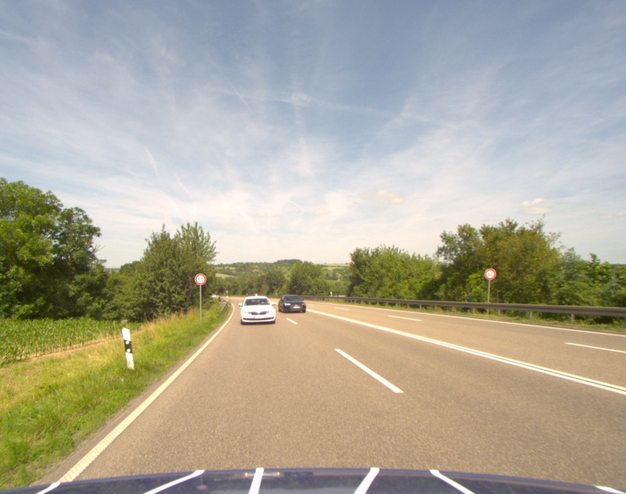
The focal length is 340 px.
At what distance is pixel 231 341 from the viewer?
1157cm

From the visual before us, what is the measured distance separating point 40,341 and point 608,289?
2552cm

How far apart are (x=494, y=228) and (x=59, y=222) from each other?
33.2 metres

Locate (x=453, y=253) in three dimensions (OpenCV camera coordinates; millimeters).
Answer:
(10479, 703, 28415)

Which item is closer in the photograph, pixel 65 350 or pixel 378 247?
pixel 65 350

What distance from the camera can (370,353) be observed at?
9.25 m

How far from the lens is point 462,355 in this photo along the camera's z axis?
8.92 metres

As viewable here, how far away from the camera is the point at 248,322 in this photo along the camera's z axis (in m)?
16.3

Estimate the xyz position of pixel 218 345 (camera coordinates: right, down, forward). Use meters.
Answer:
(-3.18, 3.25, 10.63)

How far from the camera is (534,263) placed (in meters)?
23.2

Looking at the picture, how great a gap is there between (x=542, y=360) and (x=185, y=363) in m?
8.37

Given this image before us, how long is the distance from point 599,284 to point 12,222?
1554 inches

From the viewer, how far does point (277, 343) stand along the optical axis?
10995mm

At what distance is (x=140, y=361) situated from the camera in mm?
7660

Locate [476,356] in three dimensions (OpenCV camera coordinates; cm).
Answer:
(400, 278, 895)

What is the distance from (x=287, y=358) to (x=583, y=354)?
7379 millimetres

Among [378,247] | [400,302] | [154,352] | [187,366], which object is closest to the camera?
[187,366]

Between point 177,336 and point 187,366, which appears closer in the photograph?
point 187,366

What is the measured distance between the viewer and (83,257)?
92.5 feet

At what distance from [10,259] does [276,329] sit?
83.1 feet

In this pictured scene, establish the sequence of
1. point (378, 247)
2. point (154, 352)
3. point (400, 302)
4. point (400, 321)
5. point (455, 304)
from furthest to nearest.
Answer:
point (378, 247), point (400, 302), point (455, 304), point (400, 321), point (154, 352)

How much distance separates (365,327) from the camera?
15669 mm

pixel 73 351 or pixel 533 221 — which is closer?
pixel 73 351
